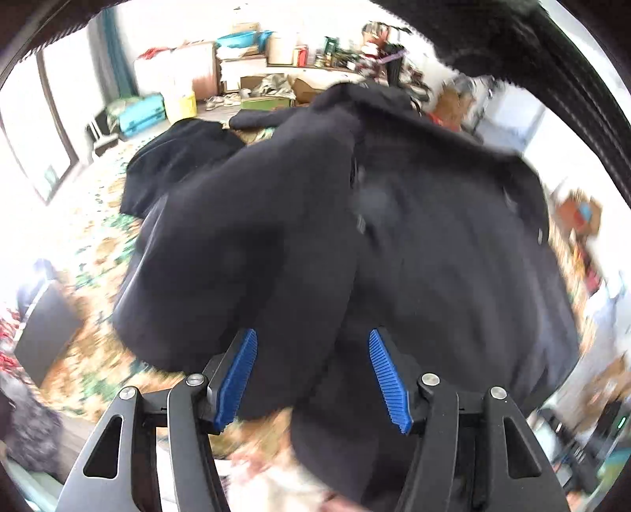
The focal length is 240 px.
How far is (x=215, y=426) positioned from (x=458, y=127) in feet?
9.861

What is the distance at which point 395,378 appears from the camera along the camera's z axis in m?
0.075

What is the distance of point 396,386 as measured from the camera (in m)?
0.073

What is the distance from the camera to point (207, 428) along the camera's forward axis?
0.182 ft

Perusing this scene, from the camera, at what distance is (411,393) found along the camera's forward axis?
0.066 m

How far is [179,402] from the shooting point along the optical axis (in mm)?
56

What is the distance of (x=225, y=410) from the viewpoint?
0.063 metres

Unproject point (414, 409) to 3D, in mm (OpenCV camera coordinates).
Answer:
(30, 43, 60)

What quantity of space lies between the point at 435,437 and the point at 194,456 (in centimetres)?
5.9

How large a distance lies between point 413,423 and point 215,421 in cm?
5.7

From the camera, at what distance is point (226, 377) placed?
0.072 m

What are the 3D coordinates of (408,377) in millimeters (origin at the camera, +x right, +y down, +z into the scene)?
(33, 38, 74)

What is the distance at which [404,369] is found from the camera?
0.078 meters
